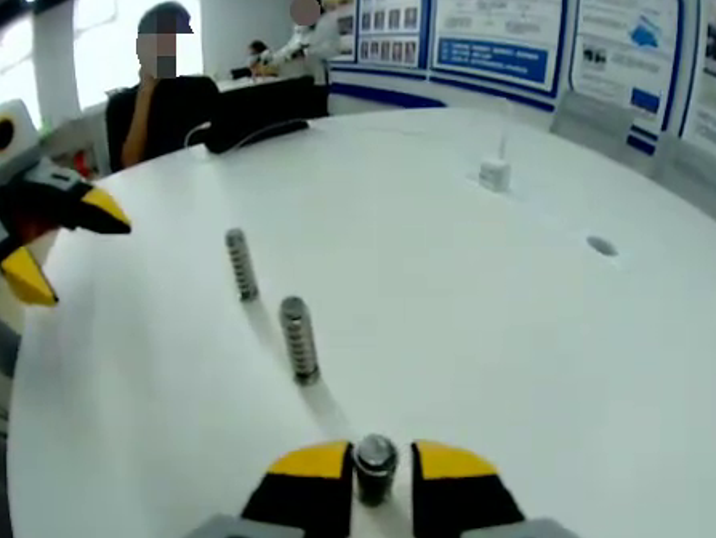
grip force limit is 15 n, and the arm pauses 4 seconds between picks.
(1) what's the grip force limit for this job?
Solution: the grip force limit is 15 n.
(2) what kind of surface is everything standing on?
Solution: a smooth white tabletop
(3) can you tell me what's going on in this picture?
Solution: a gripper with yellow-tipped jaws is at a small metal cylinder on a white table, with two coiled metal pieces standing nearby, another gripper at the left and people in the background.
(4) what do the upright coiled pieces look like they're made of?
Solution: shiny grey metal
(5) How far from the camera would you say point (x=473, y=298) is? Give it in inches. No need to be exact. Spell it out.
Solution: Ten inches.
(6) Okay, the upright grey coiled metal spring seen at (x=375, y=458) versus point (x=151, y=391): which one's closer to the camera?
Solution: The upright grey coiled metal spring seen at (x=375, y=458).
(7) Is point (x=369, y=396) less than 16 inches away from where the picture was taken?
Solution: Yes.
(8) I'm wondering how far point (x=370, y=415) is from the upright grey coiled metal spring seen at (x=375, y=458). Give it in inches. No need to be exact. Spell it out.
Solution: Three inches.
